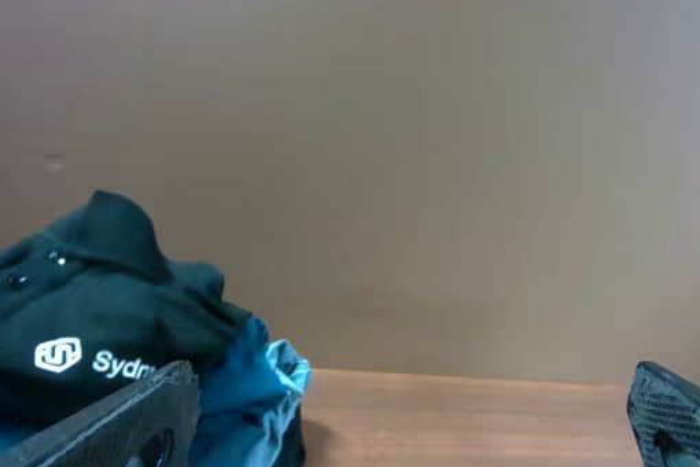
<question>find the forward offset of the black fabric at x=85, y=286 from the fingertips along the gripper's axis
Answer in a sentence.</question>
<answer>Looking down the gripper's axis, the fingertips are behind the black fabric at x=85, y=286 by 191 mm.</answer>
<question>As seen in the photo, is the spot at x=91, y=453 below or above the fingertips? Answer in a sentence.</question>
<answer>The spot at x=91, y=453 appears below the fingertips in the photo.</answer>
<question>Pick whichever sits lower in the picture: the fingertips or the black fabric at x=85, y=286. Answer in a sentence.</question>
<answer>In the picture, the fingertips appear lower than the black fabric at x=85, y=286.</answer>
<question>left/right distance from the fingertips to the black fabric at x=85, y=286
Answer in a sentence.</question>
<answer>The lateral move that lines the hand up with the black fabric at x=85, y=286 is 236 mm to the left.</answer>
